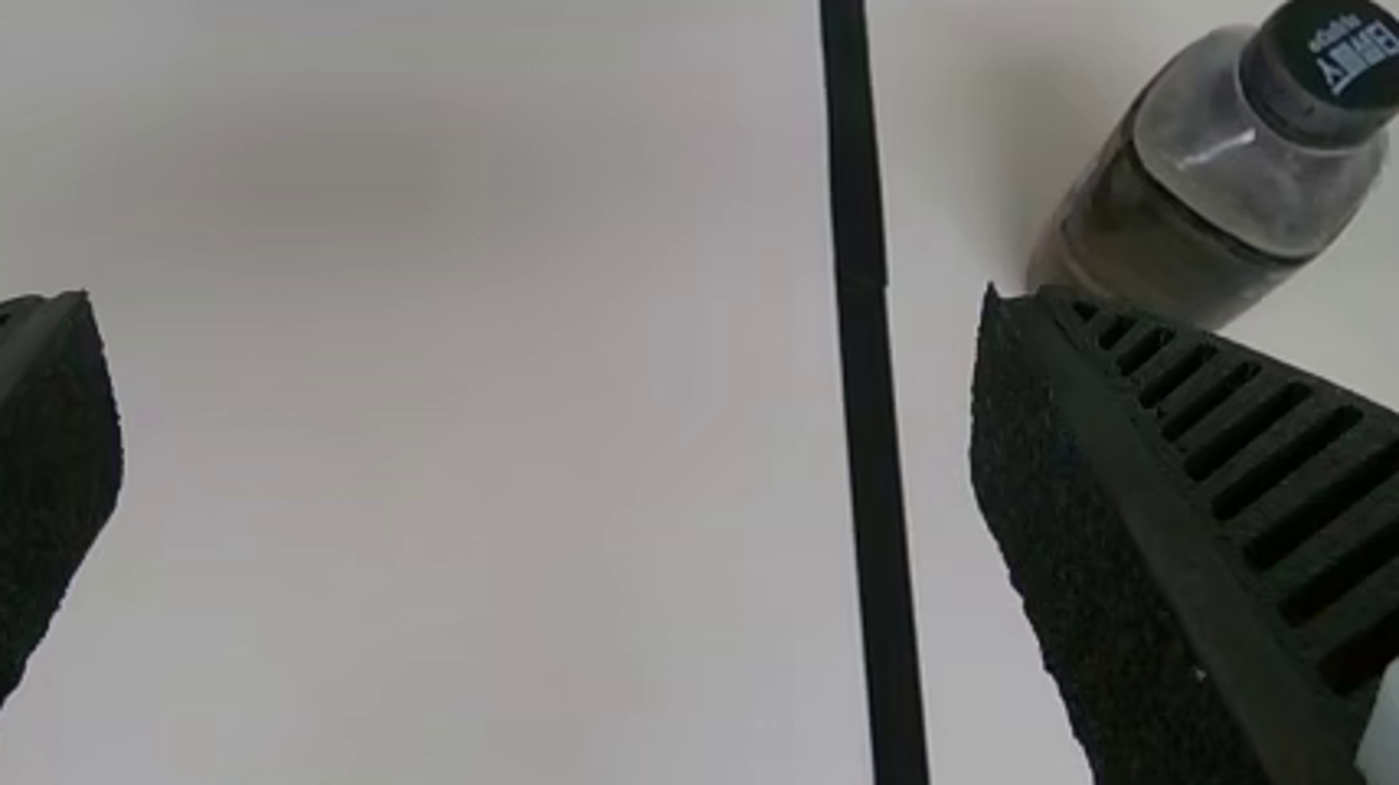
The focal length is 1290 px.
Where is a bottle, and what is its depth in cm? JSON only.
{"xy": [1240, 161], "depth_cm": 34.6}
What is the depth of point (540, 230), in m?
0.475
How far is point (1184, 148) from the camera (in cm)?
35.6
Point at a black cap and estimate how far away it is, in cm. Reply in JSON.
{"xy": [1328, 73], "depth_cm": 32.3}
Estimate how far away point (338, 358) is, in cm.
45.0
